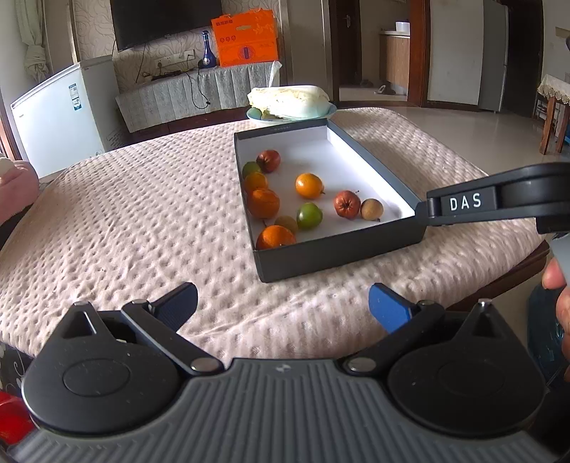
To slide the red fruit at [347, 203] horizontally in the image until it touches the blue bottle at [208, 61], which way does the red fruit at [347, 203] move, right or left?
left
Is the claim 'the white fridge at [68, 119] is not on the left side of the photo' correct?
no
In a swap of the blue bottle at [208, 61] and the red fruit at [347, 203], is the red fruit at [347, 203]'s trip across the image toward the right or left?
left
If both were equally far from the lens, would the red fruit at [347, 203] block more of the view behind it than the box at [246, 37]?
no
